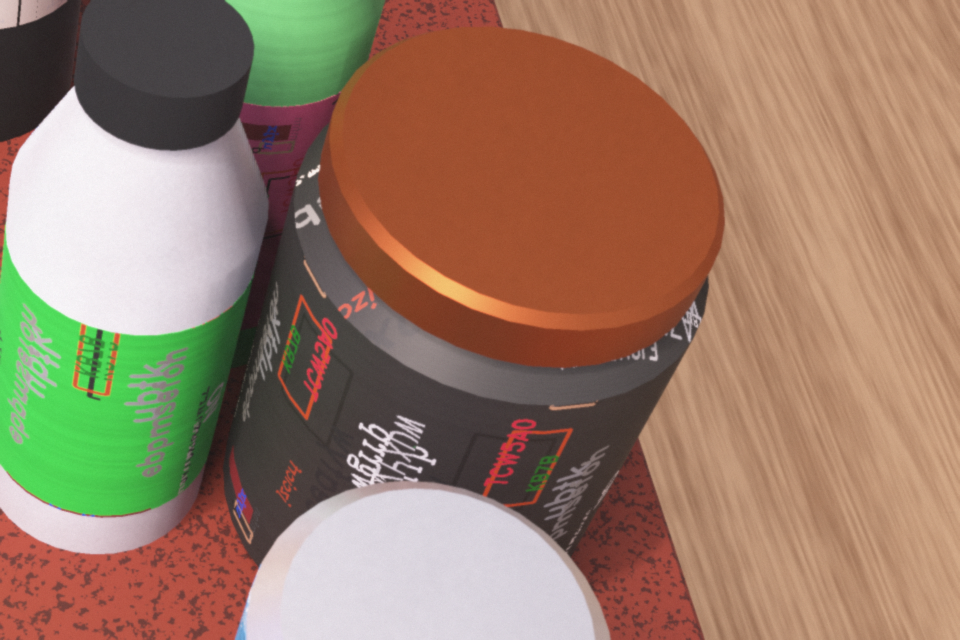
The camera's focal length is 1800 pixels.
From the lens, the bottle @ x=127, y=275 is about 32.6 centimetres away.
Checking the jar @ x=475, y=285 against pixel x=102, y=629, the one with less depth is the jar @ x=475, y=285.
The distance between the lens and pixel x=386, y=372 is 33.0 centimetres.
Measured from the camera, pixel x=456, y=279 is 31.5 centimetres away.
